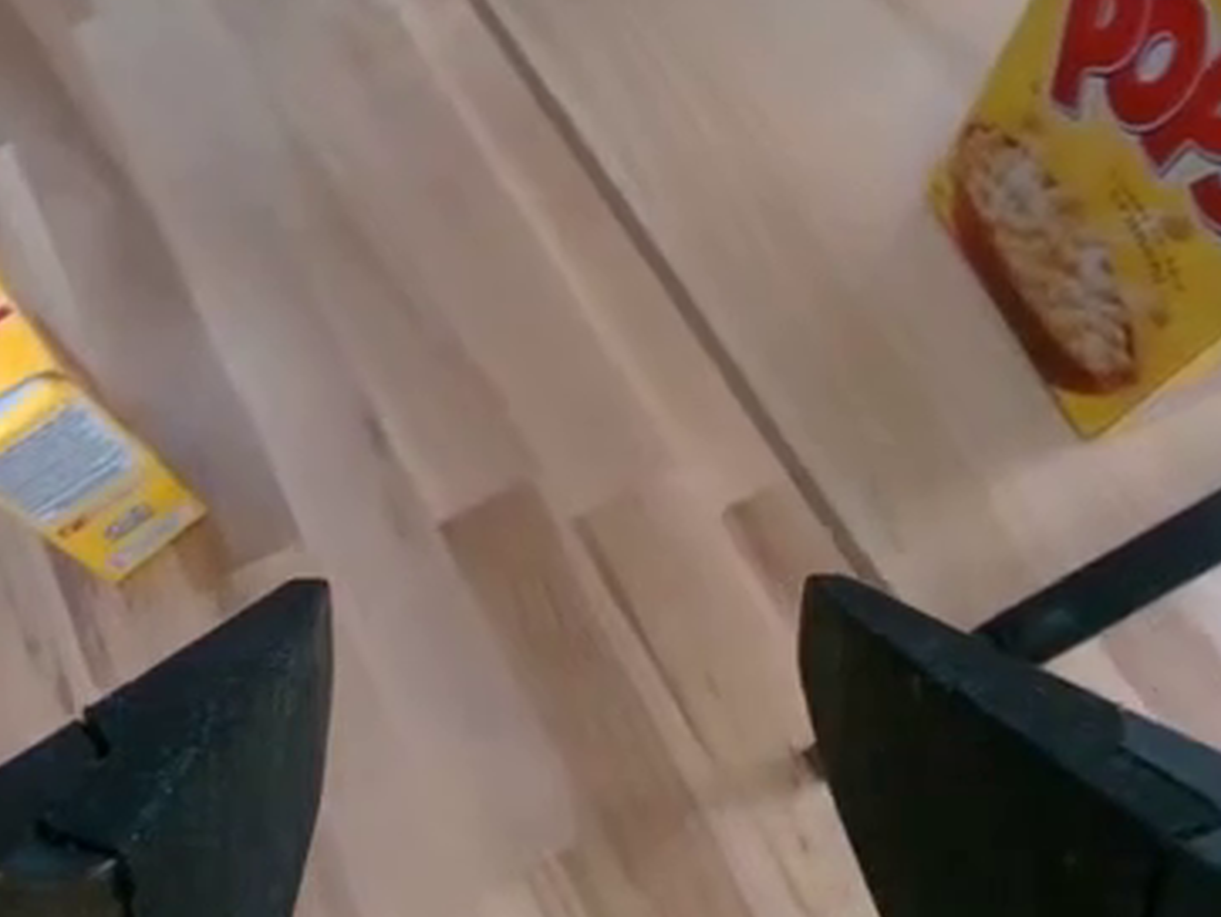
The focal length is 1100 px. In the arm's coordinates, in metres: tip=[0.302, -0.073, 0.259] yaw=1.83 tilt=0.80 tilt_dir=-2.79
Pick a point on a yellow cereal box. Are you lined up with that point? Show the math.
Yellow cereal box: at (38, 446)
Where the gripper would land, going straight down: (587, 844)
Error right in the picture: about -0.146 m
Error up in the picture: about 0.096 m
Picture right, in the arm's axes = (cos(yaw), sin(yaw)) = (cos(1.83), sin(1.83)) = (-0.256, 0.967)
Picture up, in the arm's axes = (-sin(yaw), cos(yaw)) = (-0.967, -0.256)
Move = error right * picture right + error up * picture up = -0.146 * (-0.256, 0.967) + 0.096 * (-0.967, -0.256) = (-0.055, -0.166) m
Target = tip + move = (0.302, -0.073) + (-0.055, -0.166) = (0.247, -0.239) m
Length of the move = sqrt((-0.055)^2 + (-0.166)^2) = 0.175 m
Lined up (within 0.02 m)? 0.175 >= 0.02, so no
